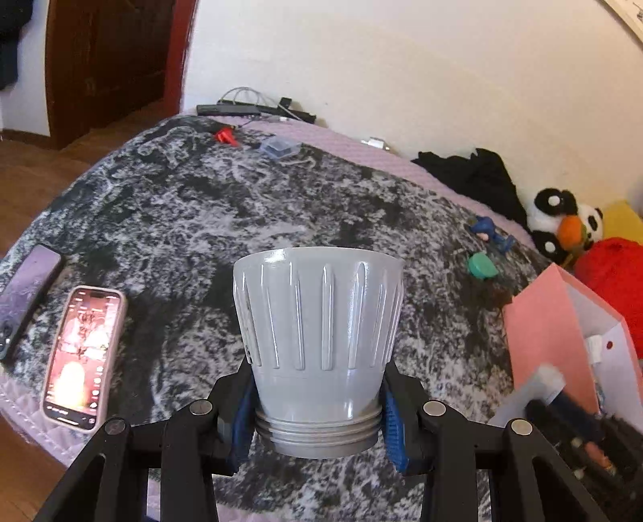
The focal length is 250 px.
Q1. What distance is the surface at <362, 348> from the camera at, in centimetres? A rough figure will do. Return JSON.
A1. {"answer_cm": 8}

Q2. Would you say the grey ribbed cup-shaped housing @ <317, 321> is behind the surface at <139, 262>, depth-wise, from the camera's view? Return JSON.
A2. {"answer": false}

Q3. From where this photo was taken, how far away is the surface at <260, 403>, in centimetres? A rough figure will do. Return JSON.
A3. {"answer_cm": 9}

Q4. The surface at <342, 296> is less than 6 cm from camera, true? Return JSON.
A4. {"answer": false}

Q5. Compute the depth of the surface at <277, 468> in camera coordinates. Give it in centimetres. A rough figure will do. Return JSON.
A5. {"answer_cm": 19}

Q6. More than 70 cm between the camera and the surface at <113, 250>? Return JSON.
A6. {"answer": false}

